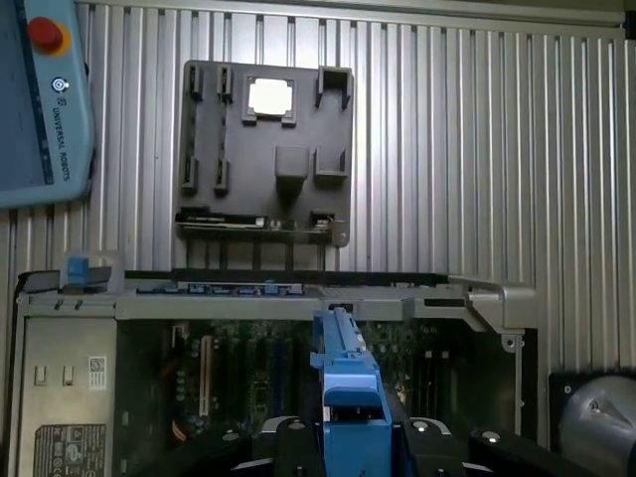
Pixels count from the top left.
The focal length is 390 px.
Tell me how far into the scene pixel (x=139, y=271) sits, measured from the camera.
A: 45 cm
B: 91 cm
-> A: 45 cm
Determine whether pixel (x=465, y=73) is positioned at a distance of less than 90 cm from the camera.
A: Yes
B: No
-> A: Yes
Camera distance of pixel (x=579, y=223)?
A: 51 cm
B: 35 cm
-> A: 51 cm
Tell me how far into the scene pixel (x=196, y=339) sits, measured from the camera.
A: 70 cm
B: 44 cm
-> B: 44 cm
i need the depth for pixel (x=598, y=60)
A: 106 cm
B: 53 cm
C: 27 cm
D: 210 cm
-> B: 53 cm
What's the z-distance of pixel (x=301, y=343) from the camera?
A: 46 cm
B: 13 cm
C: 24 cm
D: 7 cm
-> A: 46 cm
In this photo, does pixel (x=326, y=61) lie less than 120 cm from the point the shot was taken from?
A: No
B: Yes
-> B: Yes
